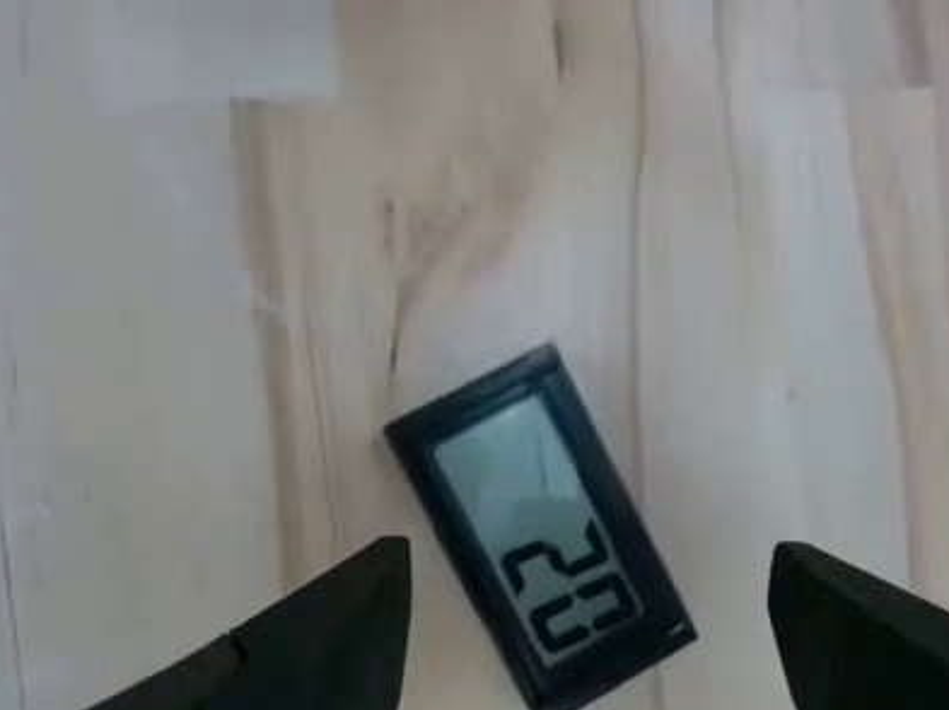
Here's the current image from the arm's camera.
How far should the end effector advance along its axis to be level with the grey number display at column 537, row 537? 3.4 cm.
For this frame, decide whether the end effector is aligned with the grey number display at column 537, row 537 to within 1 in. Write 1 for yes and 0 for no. 1
